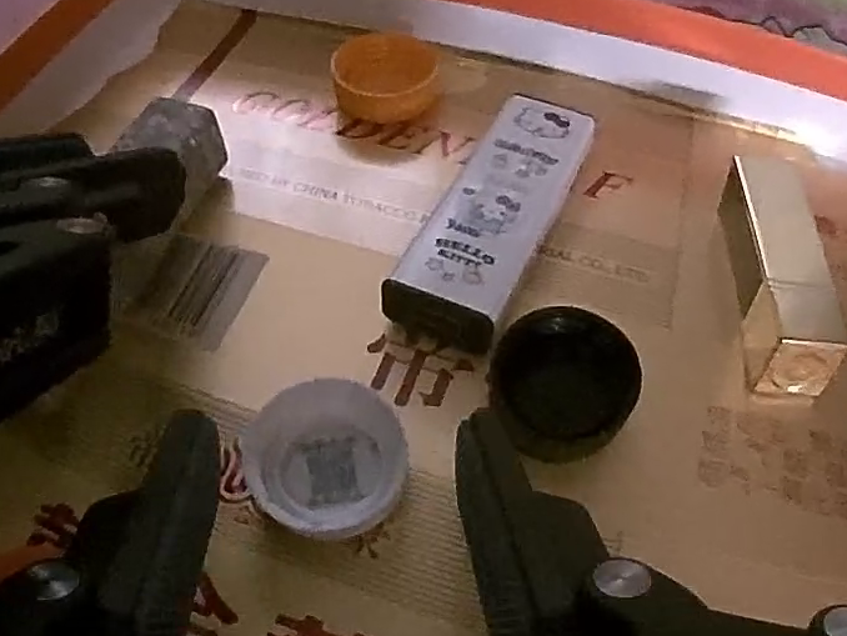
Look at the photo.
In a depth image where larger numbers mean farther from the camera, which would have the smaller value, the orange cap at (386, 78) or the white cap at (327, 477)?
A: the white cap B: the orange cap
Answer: A
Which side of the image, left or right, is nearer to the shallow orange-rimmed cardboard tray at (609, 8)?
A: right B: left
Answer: A
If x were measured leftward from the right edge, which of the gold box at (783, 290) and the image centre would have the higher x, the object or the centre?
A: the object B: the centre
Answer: B
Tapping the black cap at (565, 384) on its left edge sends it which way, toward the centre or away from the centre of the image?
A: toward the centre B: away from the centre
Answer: B
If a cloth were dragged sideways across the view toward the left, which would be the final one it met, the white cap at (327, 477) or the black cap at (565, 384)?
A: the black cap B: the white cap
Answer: B
